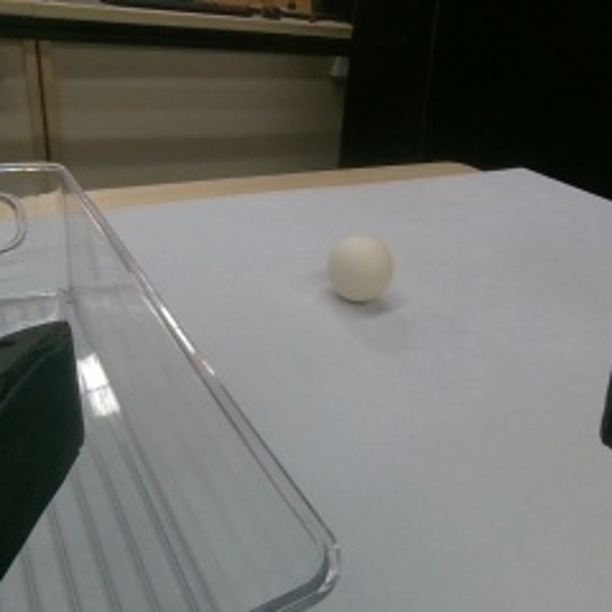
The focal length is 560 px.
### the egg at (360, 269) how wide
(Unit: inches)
1.5 inches

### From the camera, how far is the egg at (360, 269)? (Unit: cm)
32.0 centimeters

